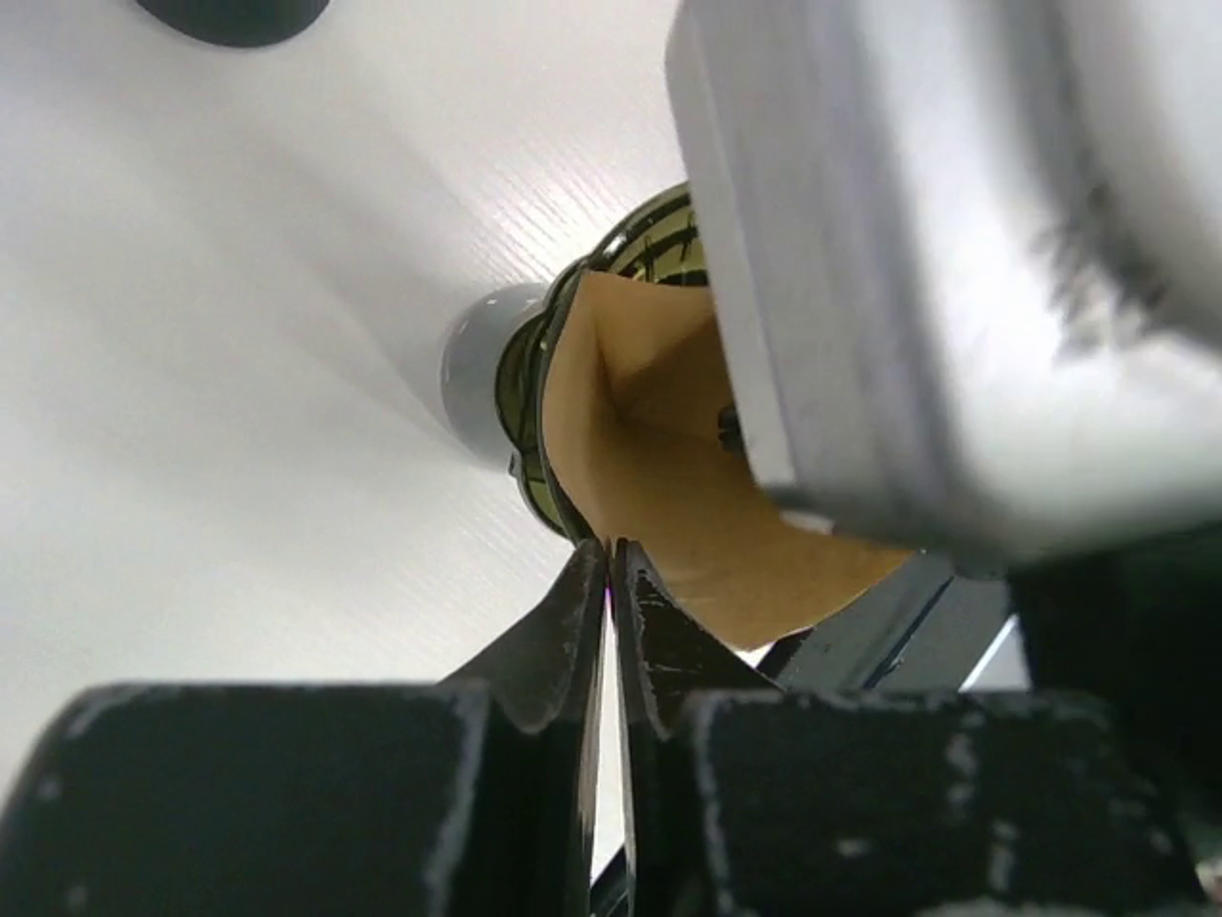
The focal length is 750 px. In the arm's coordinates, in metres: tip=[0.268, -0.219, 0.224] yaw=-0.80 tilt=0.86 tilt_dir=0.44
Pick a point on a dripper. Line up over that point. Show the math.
Dripper: at (573, 325)
Spot straight below the gripper: (456, 464)
Gap right in the image ≈ -0.003 m
Gap up in the image ≈ 0.045 m
Image right, in the arm's axes = (cos(yaw), sin(yaw)) = (cos(-0.80), sin(-0.80)) = (0.697, -0.717)
Image up, in the arm's axes = (-sin(yaw), cos(yaw)) = (0.717, 0.697)
Move = gap right · image right + gap up · image up = -0.003 · (0.697, -0.717) + 0.045 · (0.717, 0.697) = (0.030, 0.034) m
New position = tip + move = (0.268, -0.219) + (0.030, 0.034) = (0.298, -0.185) m
Length of the move = √(0.030² + 0.034²) = 0.045 m
Lined up before the move (within 0.02 m)? 0.045 ≥ 0.02, so no
